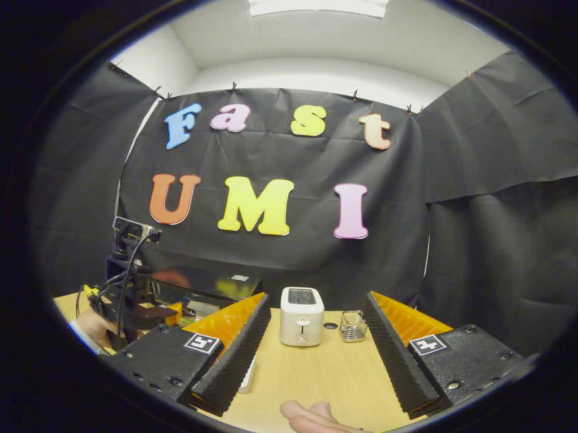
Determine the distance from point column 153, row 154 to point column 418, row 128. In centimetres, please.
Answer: I get 167.9 centimetres.
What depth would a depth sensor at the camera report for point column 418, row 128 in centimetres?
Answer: Maybe 94.8 centimetres.
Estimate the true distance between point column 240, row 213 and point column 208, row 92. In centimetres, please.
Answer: 96.1 centimetres or so.
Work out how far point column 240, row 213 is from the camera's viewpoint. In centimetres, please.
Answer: 91.6 centimetres from the camera.
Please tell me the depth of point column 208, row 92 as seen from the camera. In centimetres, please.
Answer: I'd estimate 95.2 centimetres.
